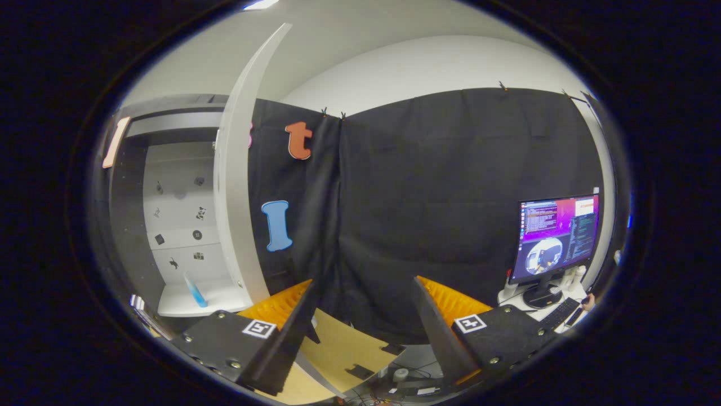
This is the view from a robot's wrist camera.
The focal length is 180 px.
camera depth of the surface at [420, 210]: 912 millimetres.
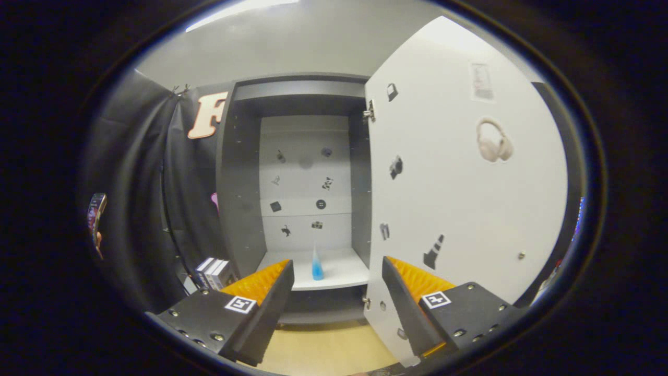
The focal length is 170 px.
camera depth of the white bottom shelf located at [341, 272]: 461 millimetres.
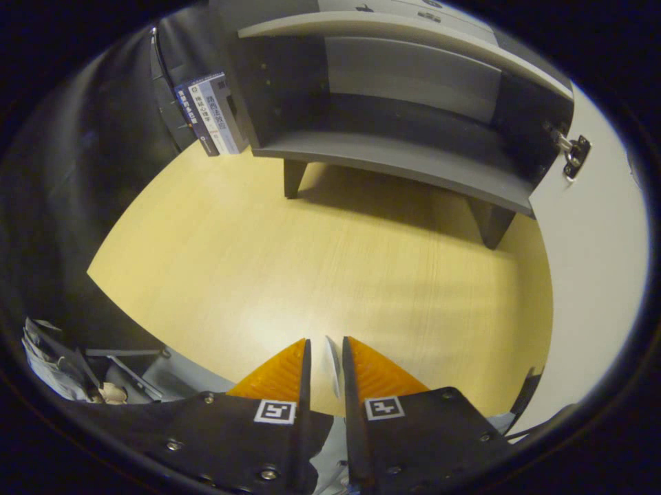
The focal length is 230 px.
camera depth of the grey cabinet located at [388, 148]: 241 millimetres.
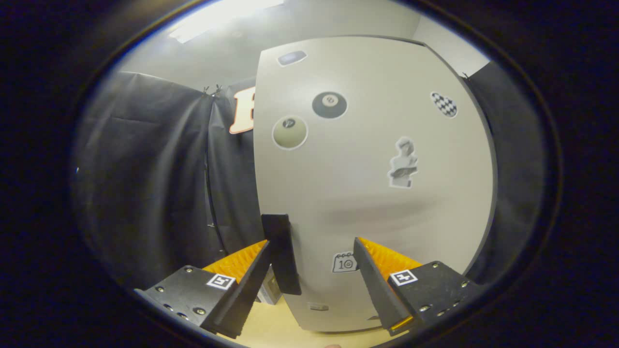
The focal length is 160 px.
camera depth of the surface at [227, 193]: 705 millimetres.
